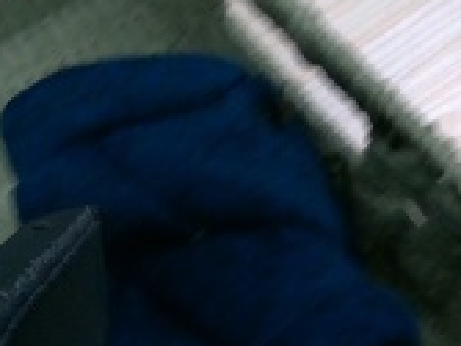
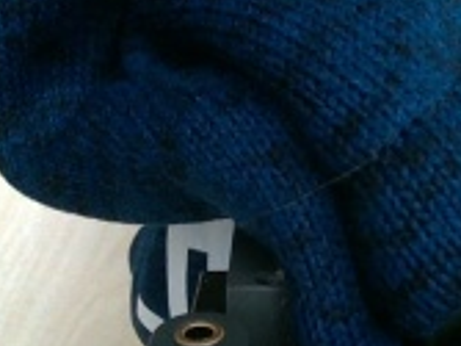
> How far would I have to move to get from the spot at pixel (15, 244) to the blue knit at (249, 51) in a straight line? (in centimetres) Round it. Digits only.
25
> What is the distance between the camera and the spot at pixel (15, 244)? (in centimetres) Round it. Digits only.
30
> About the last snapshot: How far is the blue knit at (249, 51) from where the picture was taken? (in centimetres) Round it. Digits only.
8
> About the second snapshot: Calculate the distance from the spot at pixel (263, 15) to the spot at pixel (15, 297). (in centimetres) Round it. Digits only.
25
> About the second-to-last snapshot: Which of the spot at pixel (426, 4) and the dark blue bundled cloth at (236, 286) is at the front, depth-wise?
dark blue bundled cloth at (236, 286)
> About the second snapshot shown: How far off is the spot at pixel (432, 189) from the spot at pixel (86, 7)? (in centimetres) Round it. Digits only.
6
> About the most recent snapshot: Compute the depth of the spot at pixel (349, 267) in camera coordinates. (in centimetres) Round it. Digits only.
8
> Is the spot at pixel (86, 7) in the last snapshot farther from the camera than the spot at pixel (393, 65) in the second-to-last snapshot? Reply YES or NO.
NO.
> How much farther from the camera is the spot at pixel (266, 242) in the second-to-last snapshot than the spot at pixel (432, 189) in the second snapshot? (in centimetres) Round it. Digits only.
9
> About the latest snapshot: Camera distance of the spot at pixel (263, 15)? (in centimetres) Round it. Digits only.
8
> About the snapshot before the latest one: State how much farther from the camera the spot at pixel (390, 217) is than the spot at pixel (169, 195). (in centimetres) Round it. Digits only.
3
